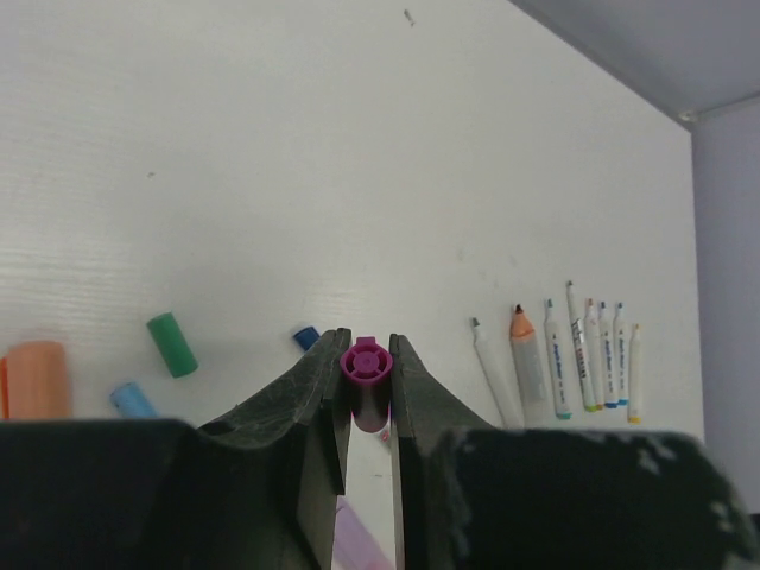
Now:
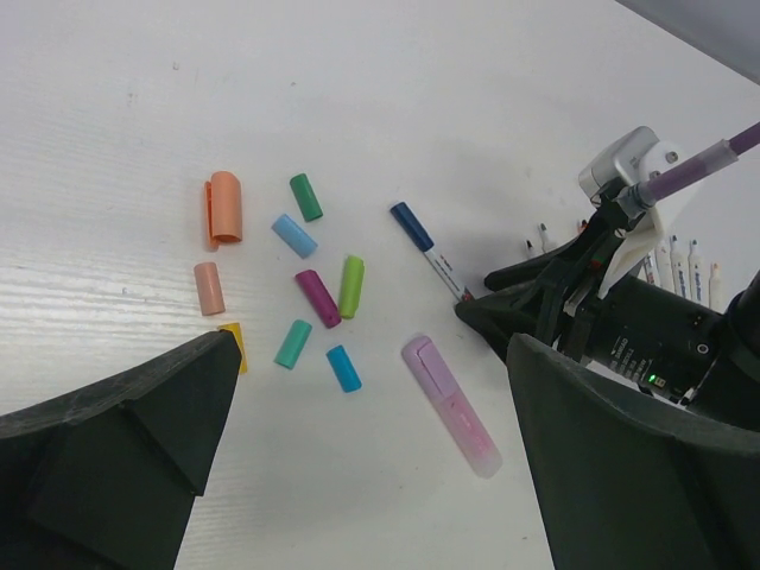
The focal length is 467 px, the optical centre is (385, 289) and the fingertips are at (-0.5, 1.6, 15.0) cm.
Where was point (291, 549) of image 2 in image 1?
out of view
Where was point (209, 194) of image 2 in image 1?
[5, 377]
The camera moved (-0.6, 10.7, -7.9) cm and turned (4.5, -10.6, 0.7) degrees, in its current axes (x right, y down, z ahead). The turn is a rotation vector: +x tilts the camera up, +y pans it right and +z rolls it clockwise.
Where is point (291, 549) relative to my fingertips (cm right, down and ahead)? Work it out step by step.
Match in image 1: out of view, so can't triangulate
Depth ≈ 28.1 cm
Right of the camera ≈ -5.7 cm
Down from the camera ≈ 15.8 cm
From the fingertips = (right, down, depth) - fingertips = (-5.7, 15.8, 28.1) - (-0.5, 1.6, 15.0) = (-5.2, 14.2, 13.1) cm
Between the fingers? no
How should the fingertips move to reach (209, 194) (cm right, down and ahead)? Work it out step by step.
Match in image 1: (5, 377)
Lens distortion: small
Without the rotation = (5, 377) rotated by (-4.5, 10.6, -0.7) degrees = (127, 407)
Shift in y = 407 - 194 = 213 px
Pixels from centre = 407 - 289 = 118 px
Depth = (focal length × move down - pixels from centre × move ahead) / shift = (467 × 10.7 - 118 × (-7.9)) / 213 = (4996.9 - (-932.2)) / 213 = 5929.1 / 213 = 27.8 cm
Right of the camera = (x - centre x) × depth / focal length = (209 - 385) × 27.8 / 467 = -10.5 cm
Down from the camera = (y - centre y) × depth / focal length = (194 - 289) × 27.8 / 467 = -5.7 cm
From the fingertips = (right, down, depth) - fingertips = (-10.5, -5.7, 27.8) - (-0.5, 1.6, 15.0) = (-10.0, -7.3, 12.8) cm
Between the fingers? no
